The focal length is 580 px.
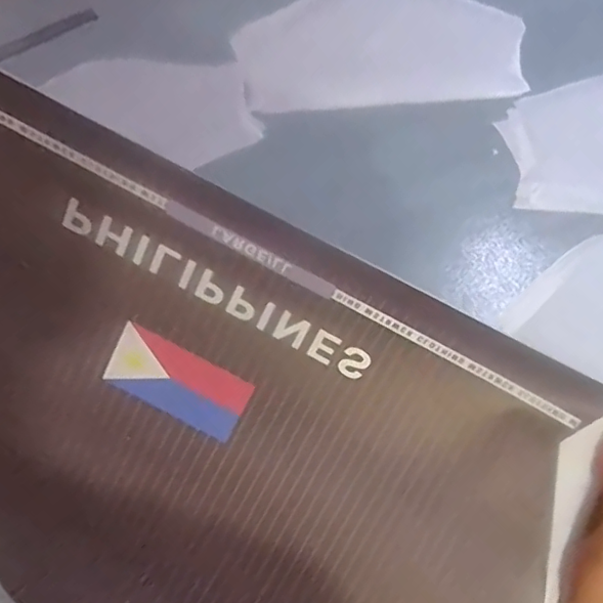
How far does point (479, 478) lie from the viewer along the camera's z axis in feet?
0.97

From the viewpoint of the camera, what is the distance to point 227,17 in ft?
4.04

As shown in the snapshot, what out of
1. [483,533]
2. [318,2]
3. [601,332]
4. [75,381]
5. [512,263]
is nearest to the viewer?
[483,533]

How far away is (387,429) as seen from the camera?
0.997 feet

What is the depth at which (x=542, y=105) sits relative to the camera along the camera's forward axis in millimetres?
991

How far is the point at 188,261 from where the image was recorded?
0.998 feet

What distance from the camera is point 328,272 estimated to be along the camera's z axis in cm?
28.8

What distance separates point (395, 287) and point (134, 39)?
3.694ft

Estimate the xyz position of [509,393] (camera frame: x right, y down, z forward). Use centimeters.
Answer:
(10.9, 4.8, 29.2)

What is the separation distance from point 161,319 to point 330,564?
16.0 centimetres

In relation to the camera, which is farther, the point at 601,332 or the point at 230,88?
the point at 230,88

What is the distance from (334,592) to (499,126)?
34.18 inches

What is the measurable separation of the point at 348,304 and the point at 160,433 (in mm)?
130

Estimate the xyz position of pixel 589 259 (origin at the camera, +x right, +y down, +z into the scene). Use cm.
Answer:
(42.8, -6.2, 82.5)

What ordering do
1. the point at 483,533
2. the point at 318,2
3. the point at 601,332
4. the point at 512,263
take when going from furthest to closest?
the point at 318,2, the point at 512,263, the point at 601,332, the point at 483,533

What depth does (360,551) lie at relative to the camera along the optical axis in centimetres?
30.5

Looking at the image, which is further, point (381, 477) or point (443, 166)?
point (443, 166)

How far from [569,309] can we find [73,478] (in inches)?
27.53

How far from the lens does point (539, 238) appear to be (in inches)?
34.37

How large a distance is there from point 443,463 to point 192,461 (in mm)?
139

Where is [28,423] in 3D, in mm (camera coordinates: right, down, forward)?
(-151, 69, 340)

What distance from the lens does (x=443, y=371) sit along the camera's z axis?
0.30 meters
